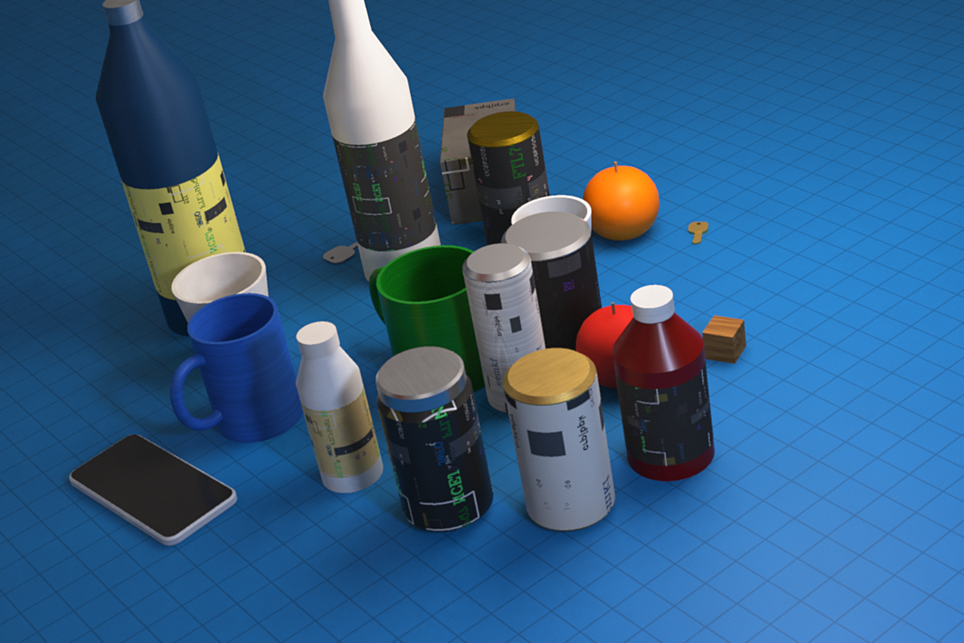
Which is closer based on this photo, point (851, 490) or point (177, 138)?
point (851, 490)

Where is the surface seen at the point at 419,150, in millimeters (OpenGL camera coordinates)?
(-57, 153, -1452)

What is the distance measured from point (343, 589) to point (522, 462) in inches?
6.19

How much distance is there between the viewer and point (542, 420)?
3.654ft

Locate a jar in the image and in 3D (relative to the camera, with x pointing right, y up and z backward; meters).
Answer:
(434, 439), at (-0.034, -0.083, -1.140)

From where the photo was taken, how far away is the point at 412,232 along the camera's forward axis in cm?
147.0

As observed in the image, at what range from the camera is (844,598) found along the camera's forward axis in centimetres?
107.1

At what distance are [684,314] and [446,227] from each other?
0.975ft

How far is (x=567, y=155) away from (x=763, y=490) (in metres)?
0.582

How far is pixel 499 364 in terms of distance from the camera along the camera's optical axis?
4.172ft

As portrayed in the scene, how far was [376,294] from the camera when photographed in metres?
1.387

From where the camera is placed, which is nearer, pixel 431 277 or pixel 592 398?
pixel 592 398

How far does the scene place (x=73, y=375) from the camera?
1.460 metres

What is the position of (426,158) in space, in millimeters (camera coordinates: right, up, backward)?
(-59, 173, -1710)

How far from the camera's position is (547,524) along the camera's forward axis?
1.169 m

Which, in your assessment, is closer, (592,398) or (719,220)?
(592,398)

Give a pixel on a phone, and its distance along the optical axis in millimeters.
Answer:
[153, 489], 1282 millimeters

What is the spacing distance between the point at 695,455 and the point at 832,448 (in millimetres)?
104

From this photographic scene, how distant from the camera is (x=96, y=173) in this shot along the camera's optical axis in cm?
181.0
